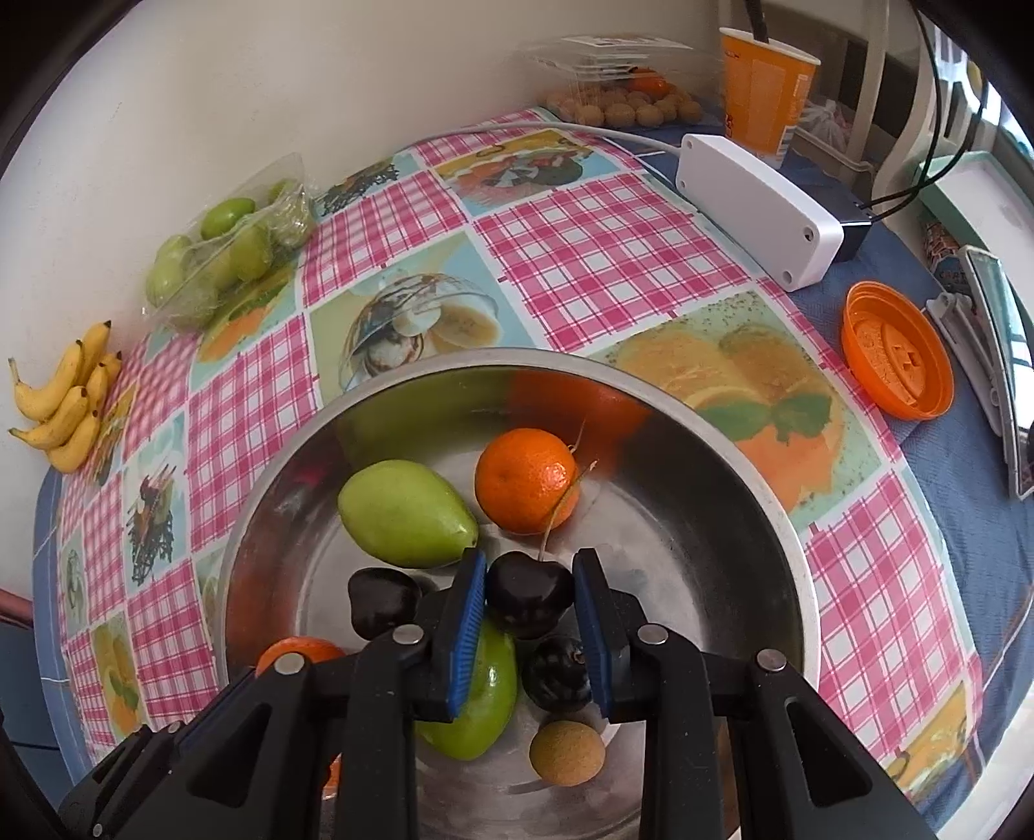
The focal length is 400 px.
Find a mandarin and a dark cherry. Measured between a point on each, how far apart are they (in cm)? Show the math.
Mandarin: pixel (523, 479), depth ≈ 12.7 cm
Dark cherry: pixel (528, 593), depth ≈ 11.1 cm
Difference in the image plane ≈ 3.2 cm
Depth difference = 12.7 − 11.1 = 1.6 cm
Total distance = √(difference in the image plane² + depth difference²) = √(3.2² + 1.6²) = 3.6 cm
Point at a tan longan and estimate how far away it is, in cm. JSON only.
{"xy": [567, 753], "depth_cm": 10.3}
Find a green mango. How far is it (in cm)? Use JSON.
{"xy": [403, 514], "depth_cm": 12.9}
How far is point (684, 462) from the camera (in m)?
0.13
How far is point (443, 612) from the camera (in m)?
0.09
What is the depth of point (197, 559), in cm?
17.5
